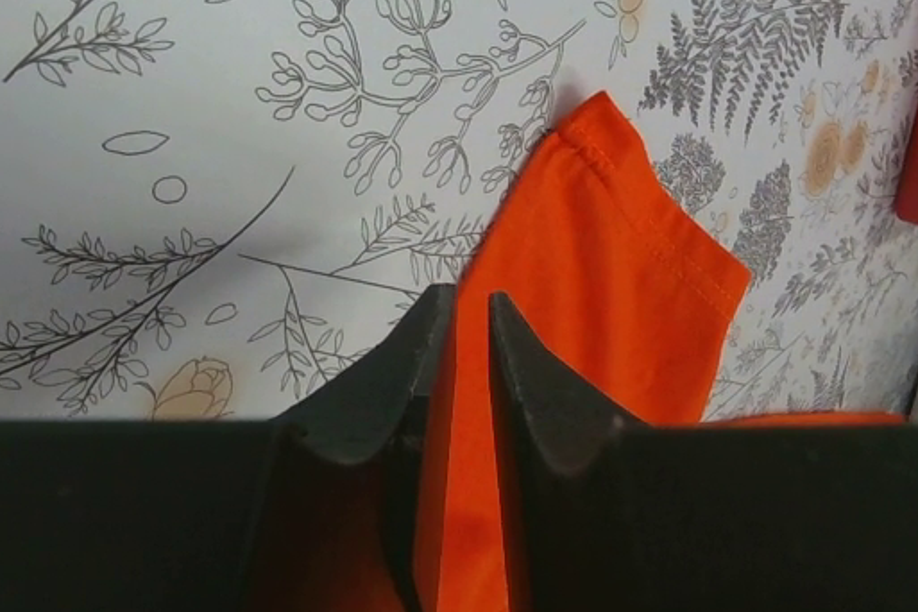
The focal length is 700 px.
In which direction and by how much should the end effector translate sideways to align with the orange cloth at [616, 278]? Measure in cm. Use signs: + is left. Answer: -4.9
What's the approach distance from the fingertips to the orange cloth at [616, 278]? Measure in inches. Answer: 2.1
